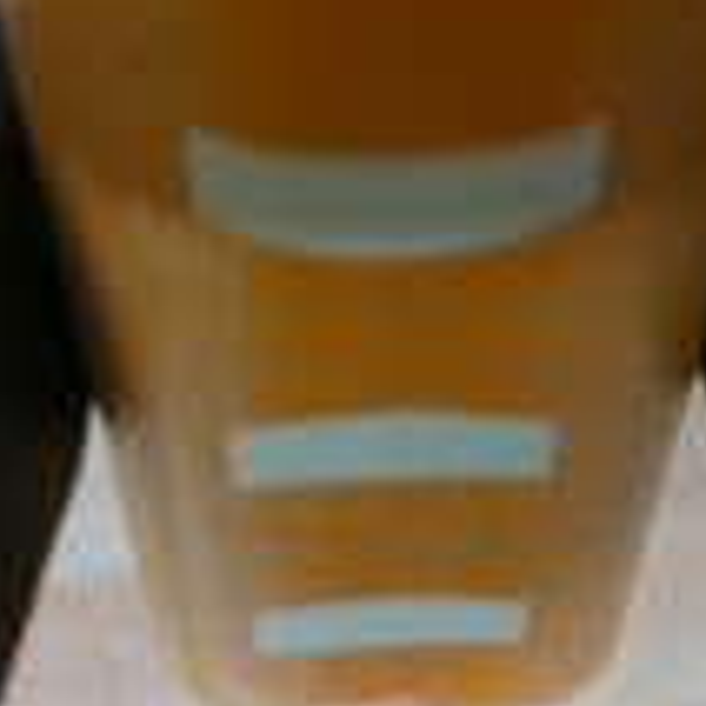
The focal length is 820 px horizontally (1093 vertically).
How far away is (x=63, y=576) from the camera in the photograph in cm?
10.5

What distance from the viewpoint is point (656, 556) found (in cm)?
11.1

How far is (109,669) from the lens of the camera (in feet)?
0.38

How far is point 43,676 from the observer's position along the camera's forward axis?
4.57 inches

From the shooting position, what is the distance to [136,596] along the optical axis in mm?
108

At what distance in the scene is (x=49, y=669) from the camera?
0.12 m

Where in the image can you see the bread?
[362, 316]

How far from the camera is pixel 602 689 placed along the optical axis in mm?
126

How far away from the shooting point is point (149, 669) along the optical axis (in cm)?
11.7
